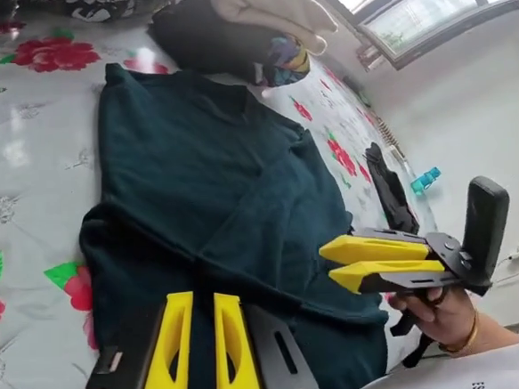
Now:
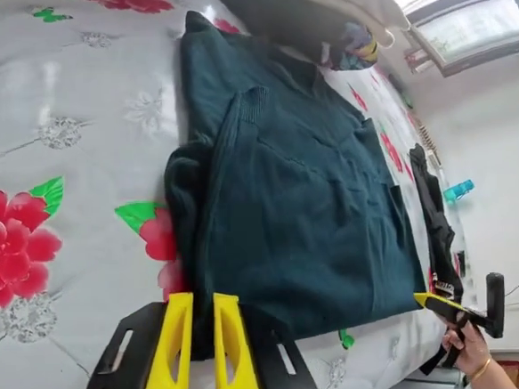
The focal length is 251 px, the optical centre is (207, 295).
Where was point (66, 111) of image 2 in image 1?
[1, 190]
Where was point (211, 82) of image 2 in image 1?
[125, 136]
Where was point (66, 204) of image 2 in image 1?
[5, 274]
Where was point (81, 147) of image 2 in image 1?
[14, 222]
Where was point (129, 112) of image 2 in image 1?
[52, 182]
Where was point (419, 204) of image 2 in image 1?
[379, 203]
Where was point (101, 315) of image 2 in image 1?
[39, 360]
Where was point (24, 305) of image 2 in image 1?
out of view
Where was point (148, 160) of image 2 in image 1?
[69, 224]
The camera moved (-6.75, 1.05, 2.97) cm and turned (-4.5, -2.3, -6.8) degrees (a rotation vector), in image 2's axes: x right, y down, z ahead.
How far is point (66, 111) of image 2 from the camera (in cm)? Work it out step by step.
Match in image 1: (1, 190)
Lens distortion: too large to triangulate
Depth ≈ 15.7 cm
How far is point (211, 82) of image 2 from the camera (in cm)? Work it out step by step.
Match in image 1: (125, 136)
Lens distortion: too large to triangulate
Depth ≈ 21.2 cm
